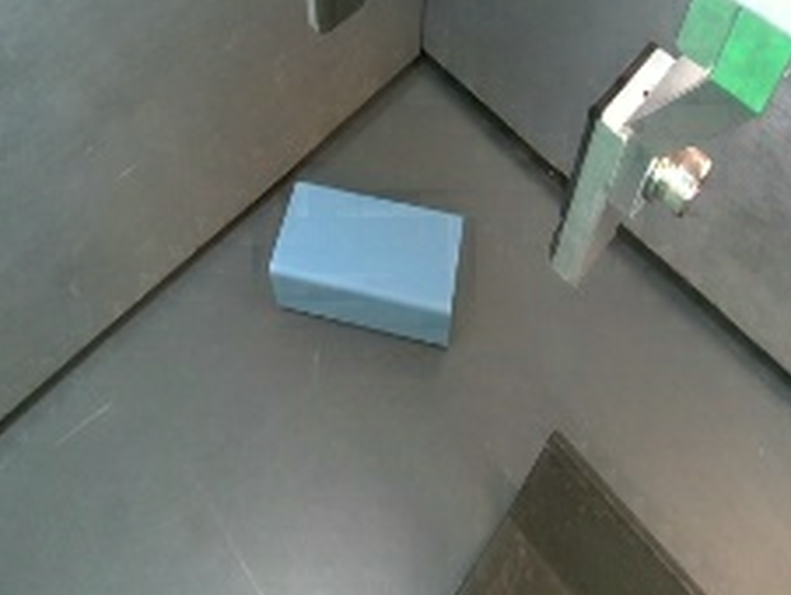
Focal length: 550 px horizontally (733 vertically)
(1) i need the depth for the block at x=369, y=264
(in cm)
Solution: 29.8 centimetres
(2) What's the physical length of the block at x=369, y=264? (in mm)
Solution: 99 millimetres
